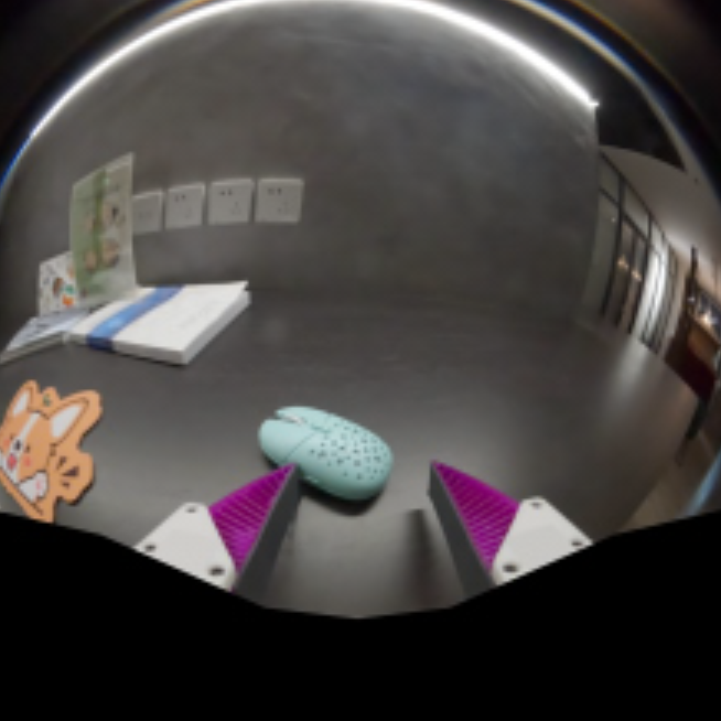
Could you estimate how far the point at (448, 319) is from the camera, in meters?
It's roughly 0.542 meters from the lens.
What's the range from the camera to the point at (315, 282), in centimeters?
The point at (315, 282) sits about 58.6 centimeters away.
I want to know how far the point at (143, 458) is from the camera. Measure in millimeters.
Its depth is about 175 millimeters.
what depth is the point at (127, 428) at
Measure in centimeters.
Approximately 19.6 centimeters.
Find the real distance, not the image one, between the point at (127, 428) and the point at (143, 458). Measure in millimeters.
The distance is about 48 millimeters.
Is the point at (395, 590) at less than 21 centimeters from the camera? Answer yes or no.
yes
